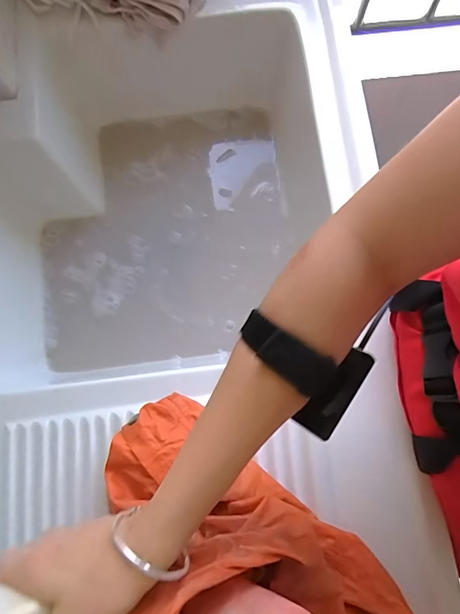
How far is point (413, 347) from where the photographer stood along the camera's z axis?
0.37 m

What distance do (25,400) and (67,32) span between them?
0.46m

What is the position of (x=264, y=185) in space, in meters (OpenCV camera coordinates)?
(0.054, -0.187, 0.633)

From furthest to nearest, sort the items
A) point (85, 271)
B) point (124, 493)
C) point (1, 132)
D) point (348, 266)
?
point (85, 271), point (1, 132), point (124, 493), point (348, 266)

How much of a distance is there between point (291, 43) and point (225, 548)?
592 millimetres

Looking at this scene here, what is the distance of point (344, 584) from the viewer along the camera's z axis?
1.145ft

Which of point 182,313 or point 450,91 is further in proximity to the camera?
point 450,91

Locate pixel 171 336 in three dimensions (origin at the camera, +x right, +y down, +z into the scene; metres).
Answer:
(-0.083, 0.043, 0.595)

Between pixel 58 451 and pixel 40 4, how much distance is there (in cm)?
53.5

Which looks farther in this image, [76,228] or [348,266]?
[76,228]

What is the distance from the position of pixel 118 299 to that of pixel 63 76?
0.32 m

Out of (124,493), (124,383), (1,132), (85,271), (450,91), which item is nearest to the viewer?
(124,493)

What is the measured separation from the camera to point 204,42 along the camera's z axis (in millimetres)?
550

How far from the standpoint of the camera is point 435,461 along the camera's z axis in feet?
1.14

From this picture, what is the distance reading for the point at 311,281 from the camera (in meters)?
0.23

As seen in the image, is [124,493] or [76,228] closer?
[124,493]

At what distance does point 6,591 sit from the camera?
0.845ft

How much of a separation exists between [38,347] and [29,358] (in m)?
0.03

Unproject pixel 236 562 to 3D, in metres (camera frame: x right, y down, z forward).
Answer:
(0.005, 0.169, 0.268)

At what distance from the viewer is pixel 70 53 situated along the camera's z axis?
0.56 m

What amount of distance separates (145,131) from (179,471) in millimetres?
581

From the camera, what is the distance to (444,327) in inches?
13.14

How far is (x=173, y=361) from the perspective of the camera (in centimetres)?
57.9
